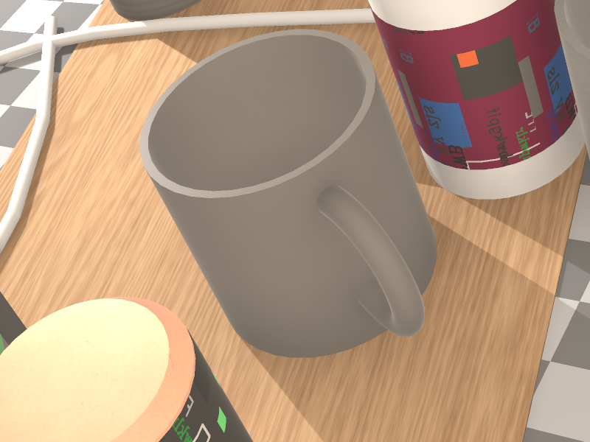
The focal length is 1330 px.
### Is it more than 20 centimeters from the camera to the mug at pixel 297,215?
a) Yes b) No
a)

### From the camera, how far is the surface at 222,180?
a) 123.2 centimeters b) 47.7 centimeters c) 29.7 centimeters d) 76.7 centimeters
b)

### The surface at 261,138 or the surface at 105,373, which one's closer?
a) the surface at 105,373 b) the surface at 261,138
a)

### Which has more distance from the camera: the surface at 88,56 or the surface at 237,247?
a) the surface at 237,247 b) the surface at 88,56
b)

### what depth is the surface at 511,293 at
a) 44.0 centimeters b) 65.1 centimeters
a)

### Give the 3D distance separating the mug at pixel 297,215 and the surface at 358,342.
a) 8.9 centimeters b) 6.2 centimeters
b)

### At what distance from the camera does the surface at 358,342 appear?
a) 29.5 centimeters b) 19.6 centimeters c) 67.0 centimeters d) 44.5 centimeters
d)

